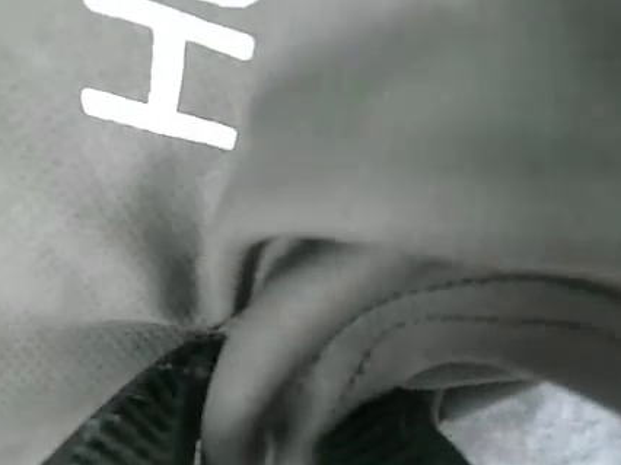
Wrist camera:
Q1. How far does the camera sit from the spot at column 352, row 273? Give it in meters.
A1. 0.105 m

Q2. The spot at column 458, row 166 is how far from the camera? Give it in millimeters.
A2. 96 mm

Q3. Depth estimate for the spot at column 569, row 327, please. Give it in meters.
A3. 0.109 m

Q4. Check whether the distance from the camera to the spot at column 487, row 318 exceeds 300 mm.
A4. no

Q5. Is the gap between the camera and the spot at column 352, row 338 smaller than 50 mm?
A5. no

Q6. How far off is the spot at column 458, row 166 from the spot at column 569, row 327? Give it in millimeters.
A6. 35 mm

